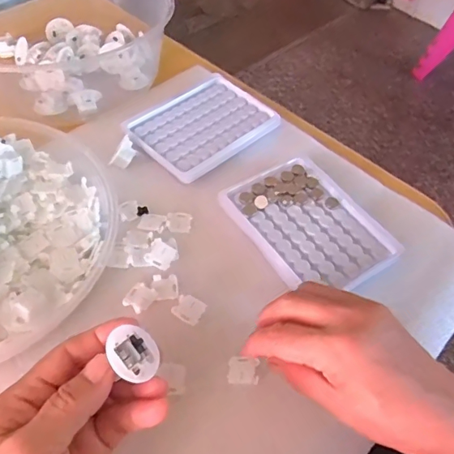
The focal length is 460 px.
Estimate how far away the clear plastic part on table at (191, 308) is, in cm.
34.3
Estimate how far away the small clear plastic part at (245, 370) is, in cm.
31.5
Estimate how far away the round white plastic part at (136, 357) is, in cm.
25.8
